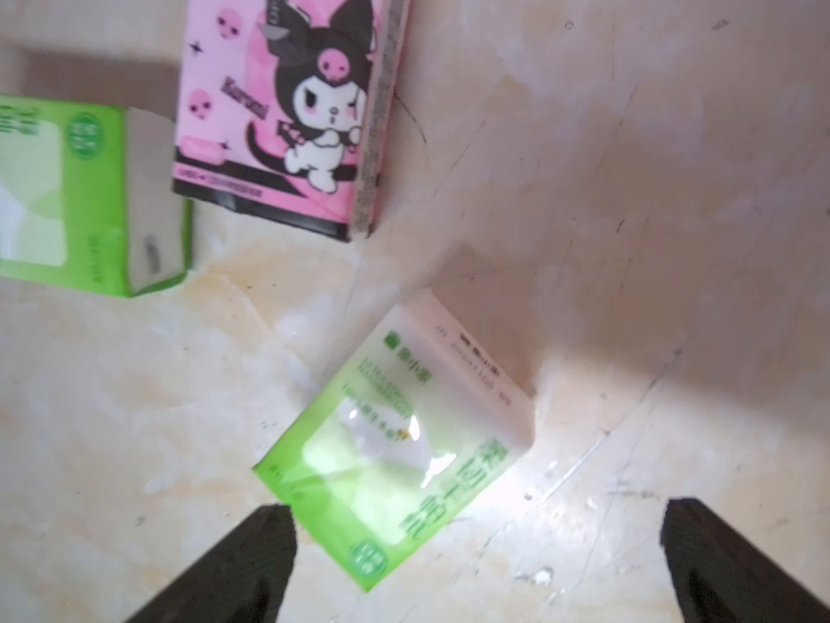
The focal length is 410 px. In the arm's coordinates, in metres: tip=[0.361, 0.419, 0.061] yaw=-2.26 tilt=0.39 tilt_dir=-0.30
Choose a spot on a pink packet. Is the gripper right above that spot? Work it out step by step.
Pink packet: at (295, 20)
Where the gripper would land: (483, 494)
Error right in the image ≈ -0.047 m
Error up in the image ≈ 0.115 m
Image right, in the arm's axes = (cos(yaw), sin(yaw)) = (cos(-2.26), sin(-2.26)) = (-0.636, -0.772)
Image up, in the arm's axes = (-sin(yaw), cos(yaw)) = (0.772, -0.636)
Move = error right · image right + error up · image up = -0.047 · (-0.636, -0.772) + 0.115 · (0.772, -0.636) = (0.119, -0.037) m
New position = tip + move = (0.361, 0.419) + (0.119, -0.037) = (0.480, 0.382) m
Distance to move = √(0.119² + (-0.037)²) = 0.125 m
Lined up (within 0.02 m)? 0.125 ≥ 0.02, so no
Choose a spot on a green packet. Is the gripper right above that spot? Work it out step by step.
Green packet: at (416, 426)
Where the gripper would land: (483, 494)
Error right in the image ≈ -0.018 m
Error up in the image ≈ 0.017 m
Image right, in the arm's axes = (cos(yaw), sin(yaw)) = (cos(-2.26), sin(-2.26)) = (-0.636, -0.772)
Image up, in the arm's axes = (-sin(yaw), cos(yaw)) = (0.772, -0.636)
Move = error right · image right + error up · image up = -0.018 · (-0.636, -0.772) + 0.017 · (0.772, -0.636) = (0.025, 0.003) m
New position = tip + move = (0.361, 0.419) + (0.025, 0.003) = (0.386, 0.422) m
Distance to move = √(0.025² + 0.003²) = 0.025 m
Lined up (within 0.02 m)? 0.025 ≥ 0.02, so no
